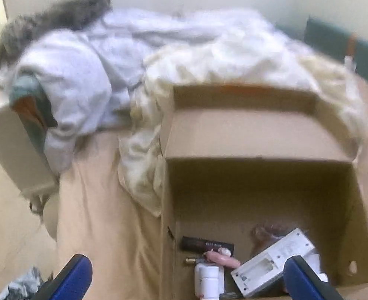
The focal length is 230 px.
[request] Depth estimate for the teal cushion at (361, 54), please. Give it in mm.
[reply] 912 millimetres, roughly.
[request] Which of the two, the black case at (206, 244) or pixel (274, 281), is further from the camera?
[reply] I think the black case at (206, 244).
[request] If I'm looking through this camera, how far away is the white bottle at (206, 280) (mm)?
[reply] Around 257 millimetres.
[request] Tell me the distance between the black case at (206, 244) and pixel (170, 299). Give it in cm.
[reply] Just about 10.2 centimetres.
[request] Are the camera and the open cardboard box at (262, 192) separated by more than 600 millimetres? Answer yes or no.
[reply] no
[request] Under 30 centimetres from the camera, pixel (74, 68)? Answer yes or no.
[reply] no
